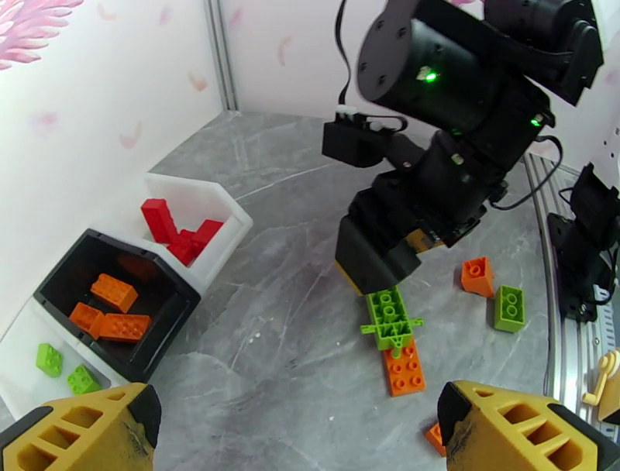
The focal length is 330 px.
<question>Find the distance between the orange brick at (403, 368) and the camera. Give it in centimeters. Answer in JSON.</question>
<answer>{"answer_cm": 27.2}</answer>
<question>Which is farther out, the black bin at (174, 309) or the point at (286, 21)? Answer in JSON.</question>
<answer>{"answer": "point at (286, 21)"}</answer>
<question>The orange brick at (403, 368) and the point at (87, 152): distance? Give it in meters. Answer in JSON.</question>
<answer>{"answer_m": 0.582}</answer>
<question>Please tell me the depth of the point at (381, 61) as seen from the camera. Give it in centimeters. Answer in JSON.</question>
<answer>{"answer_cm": 13.5}</answer>
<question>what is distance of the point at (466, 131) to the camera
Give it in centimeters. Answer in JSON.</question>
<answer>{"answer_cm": 15.1}</answer>
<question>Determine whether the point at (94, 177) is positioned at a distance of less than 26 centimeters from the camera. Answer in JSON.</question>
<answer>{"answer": false}</answer>
